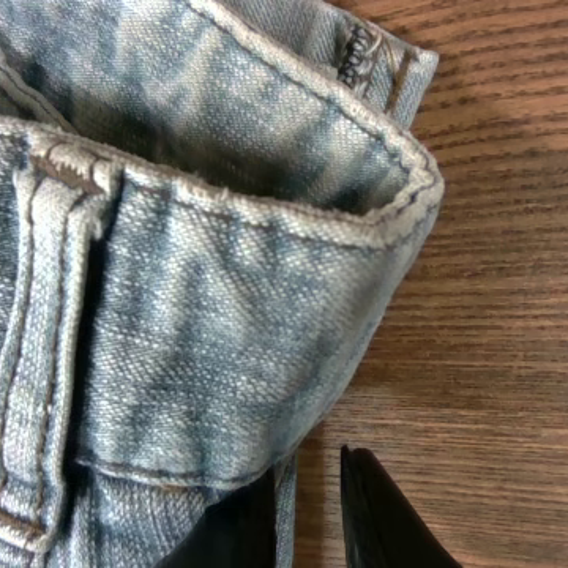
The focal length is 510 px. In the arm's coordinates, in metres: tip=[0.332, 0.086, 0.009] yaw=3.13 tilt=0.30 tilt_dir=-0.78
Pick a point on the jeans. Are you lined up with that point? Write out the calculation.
Jeans: at (131, 182)
Going straight down, the gripper lands at: (339, 417)
Gap right in the image ≈ -0.024 m
Gap up in the image ≈ 0.053 m
Image right, in the arm's axes = (cos(yaw), sin(yaw)) = (cos(3.13), sin(3.13)) = (-1.000, 0.012)
Image up, in the arm's axes = (-sin(yaw), cos(yaw)) = (-0.012, -1.000)
Move = gap right × image right + gap up × image up = -0.024 × (-1.000, 0.012) + 0.053 × (-0.012, -1.000) = (0.023, -0.053) m
Target = tip + move = (0.332, 0.086) + (0.023, -0.053) = (0.355, 0.033) m
Length of the move = √(0.023² + (-0.053)²) = 0.058 m
Lined up (within 0.02 m)? 0.058 ≥ 0.02, so no
